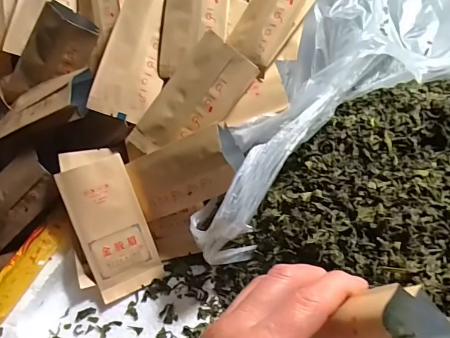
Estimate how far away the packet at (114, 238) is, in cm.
30.1
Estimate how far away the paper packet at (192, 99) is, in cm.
29.5
